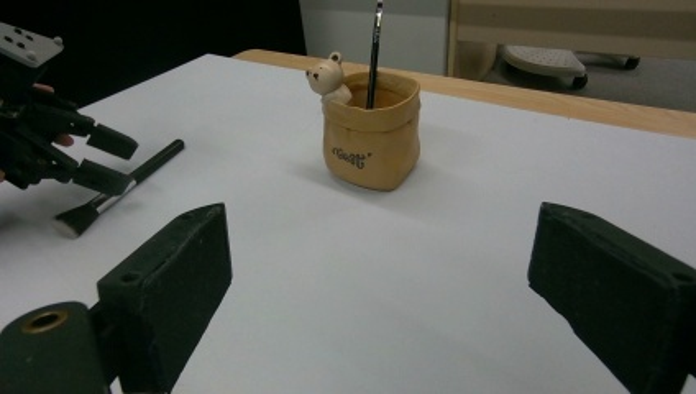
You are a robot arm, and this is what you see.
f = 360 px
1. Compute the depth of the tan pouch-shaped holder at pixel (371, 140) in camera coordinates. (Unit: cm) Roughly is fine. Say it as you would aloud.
twenty-seven centimetres
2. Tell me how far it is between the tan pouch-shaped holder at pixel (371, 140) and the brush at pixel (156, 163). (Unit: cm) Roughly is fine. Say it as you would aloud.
twenty-four centimetres
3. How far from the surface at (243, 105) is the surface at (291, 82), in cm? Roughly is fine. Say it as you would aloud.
eight centimetres
